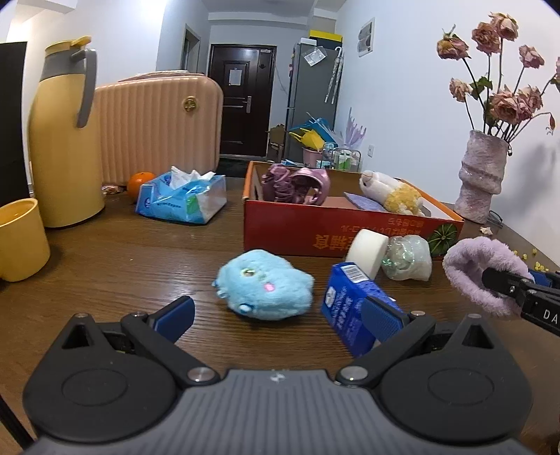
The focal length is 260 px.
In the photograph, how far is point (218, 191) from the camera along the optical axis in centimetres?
43.1

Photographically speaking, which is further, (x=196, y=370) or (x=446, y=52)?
(x=446, y=52)

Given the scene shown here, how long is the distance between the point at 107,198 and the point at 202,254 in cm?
30.5

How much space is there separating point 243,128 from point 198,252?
4.668 m

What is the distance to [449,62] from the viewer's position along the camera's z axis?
83.7 cm

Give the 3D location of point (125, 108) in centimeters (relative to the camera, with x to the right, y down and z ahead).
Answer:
(-30.8, -25.1, 41.6)

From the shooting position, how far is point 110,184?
0.483 m

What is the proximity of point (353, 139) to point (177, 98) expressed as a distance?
208.3cm

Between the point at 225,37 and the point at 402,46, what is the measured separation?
376.3cm

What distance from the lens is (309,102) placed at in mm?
2766

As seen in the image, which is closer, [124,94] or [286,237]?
[286,237]

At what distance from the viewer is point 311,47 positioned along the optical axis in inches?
96.34

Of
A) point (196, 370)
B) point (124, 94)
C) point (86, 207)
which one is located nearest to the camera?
point (196, 370)

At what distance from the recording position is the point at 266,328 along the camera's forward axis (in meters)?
0.222

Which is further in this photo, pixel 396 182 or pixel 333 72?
pixel 333 72

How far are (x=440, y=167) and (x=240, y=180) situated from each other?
96.3 cm

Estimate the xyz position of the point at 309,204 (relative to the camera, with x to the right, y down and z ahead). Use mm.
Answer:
(35, -35, 306)

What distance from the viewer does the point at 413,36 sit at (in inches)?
42.56

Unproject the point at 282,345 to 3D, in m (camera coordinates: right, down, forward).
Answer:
(0.003, 0.093, 0.205)

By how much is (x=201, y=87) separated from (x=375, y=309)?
47.4 cm

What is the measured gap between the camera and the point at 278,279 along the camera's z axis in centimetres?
22.7

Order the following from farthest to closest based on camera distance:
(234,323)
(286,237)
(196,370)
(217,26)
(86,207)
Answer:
(217,26)
(86,207)
(286,237)
(234,323)
(196,370)

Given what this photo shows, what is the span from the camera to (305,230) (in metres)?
0.316
